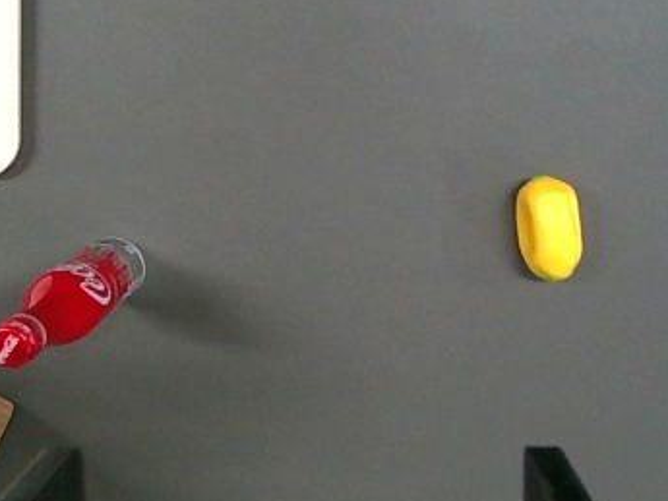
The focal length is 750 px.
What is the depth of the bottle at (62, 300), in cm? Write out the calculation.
Real size ≈ 5.0 cm
Opposite edges: (40, 276), (89, 331)
Size in pixels = √((89 − 40)² + (331 − 276)²) = 74 px
Distance = focal length × real size ÷ size in pixels = 750 × 5.0 ÷ 74 = 50.7 cm
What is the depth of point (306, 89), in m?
0.594
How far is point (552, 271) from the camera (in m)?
0.581
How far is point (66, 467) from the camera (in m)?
0.131
